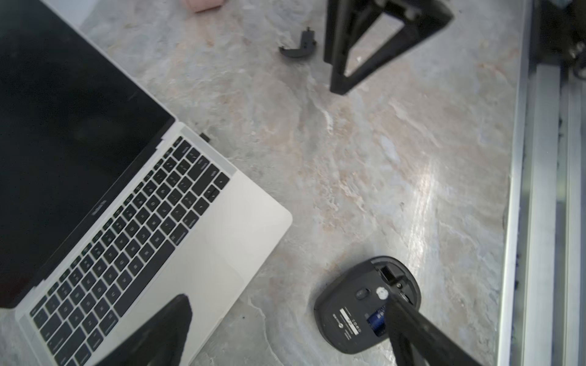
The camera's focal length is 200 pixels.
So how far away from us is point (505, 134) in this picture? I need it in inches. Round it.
Its depth is about 9 inches.

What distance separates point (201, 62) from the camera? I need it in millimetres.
Maybe 321 millimetres.

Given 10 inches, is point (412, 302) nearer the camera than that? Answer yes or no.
Yes

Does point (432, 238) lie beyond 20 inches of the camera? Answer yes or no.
No

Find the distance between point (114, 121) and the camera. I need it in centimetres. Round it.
It's about 24 centimetres away.

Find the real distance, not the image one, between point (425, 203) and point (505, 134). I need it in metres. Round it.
My estimate is 0.12 metres.

